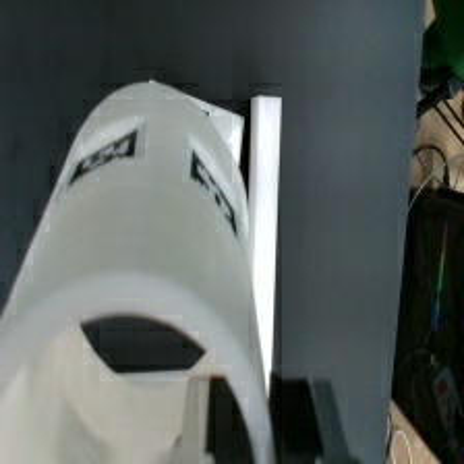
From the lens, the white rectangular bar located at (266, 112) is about 280 millimeters away.
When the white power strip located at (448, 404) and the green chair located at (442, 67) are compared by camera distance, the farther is the white power strip.
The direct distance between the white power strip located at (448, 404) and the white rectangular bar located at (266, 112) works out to 1123 millimeters.
